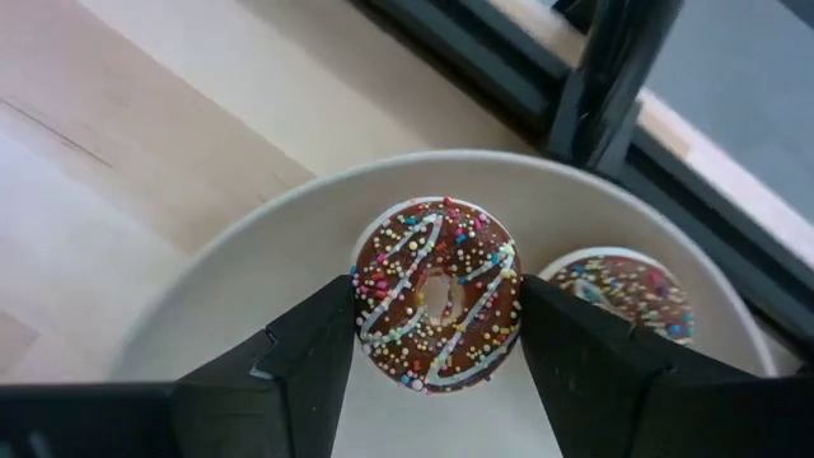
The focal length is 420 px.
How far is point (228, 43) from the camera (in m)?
0.131
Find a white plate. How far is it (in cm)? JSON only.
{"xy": [564, 211], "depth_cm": 11.8}
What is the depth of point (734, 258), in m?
0.135
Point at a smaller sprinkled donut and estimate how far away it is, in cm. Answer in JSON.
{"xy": [617, 279], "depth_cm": 11.6}
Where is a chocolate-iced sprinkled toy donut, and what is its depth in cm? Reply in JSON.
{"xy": [436, 269], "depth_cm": 9.5}
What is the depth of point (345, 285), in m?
0.098
